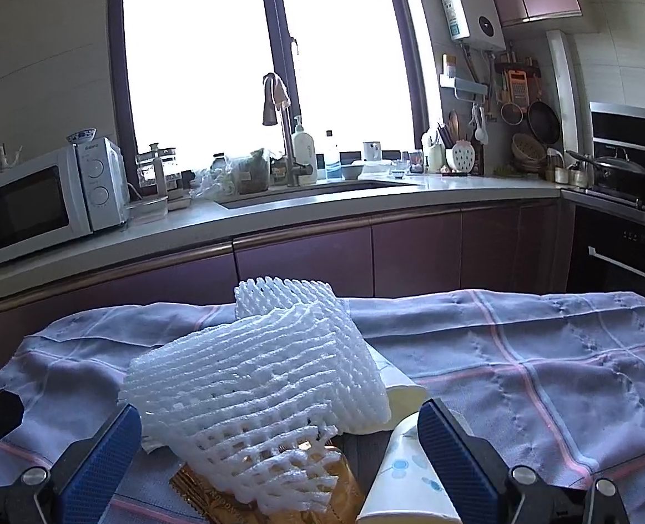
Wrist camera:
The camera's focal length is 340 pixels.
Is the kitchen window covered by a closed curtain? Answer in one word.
No
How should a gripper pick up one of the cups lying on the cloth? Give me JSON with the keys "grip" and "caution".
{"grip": "close gently around the sides", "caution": "squeezing hard could crush the thin wall"}
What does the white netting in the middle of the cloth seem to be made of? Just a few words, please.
Soft plastic foam
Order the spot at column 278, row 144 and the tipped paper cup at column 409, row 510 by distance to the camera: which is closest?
tipped paper cup at column 409, row 510
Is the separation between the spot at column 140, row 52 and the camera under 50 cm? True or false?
false
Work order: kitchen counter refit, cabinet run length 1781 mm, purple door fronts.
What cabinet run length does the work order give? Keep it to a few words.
1781 mm
